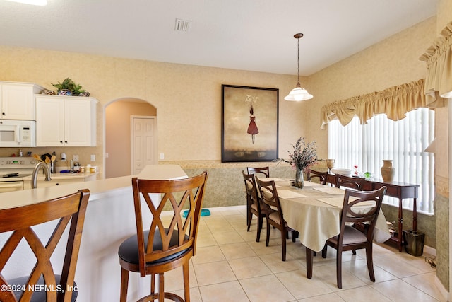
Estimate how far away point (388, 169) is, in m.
3.080
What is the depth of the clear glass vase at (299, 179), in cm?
298.4
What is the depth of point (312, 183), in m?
3.246
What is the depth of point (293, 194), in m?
2.609
